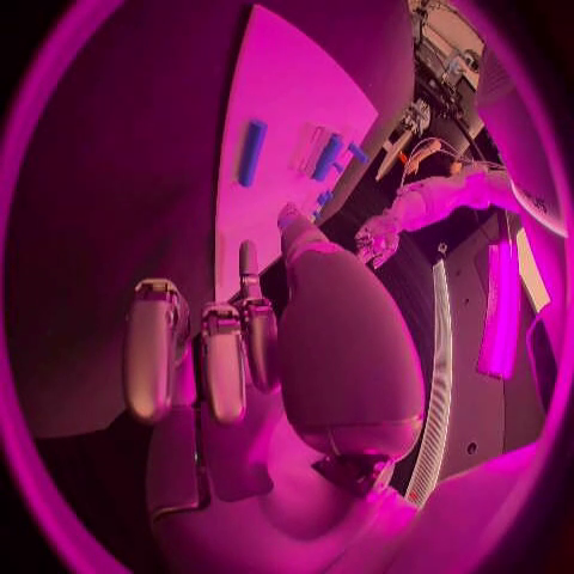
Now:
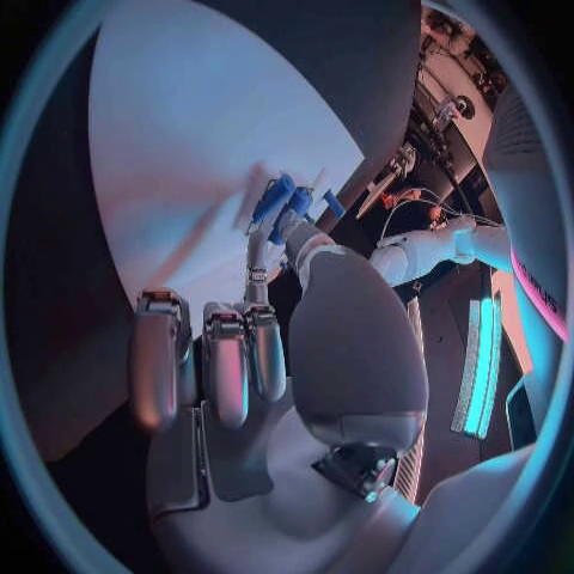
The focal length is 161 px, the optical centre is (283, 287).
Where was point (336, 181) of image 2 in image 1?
[357, 134]
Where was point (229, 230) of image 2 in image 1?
[283, 167]
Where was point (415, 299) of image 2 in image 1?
[441, 261]
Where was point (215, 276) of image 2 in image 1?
[268, 212]
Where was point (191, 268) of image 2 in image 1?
[256, 197]
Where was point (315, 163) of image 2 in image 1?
[340, 117]
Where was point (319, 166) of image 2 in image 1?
[343, 120]
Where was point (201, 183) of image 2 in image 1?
[273, 126]
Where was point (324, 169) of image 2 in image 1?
[346, 122]
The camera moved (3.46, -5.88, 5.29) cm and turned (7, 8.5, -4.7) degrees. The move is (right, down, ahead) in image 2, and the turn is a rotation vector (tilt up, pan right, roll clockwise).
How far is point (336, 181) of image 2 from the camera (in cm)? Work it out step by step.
Match in image 1: (357, 134)
Lens distortion: too large to triangulate
Depth: about 26.6 cm
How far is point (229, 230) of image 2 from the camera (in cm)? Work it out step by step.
Match in image 1: (283, 167)
Lens distortion: too large to triangulate
Depth: about 15.5 cm
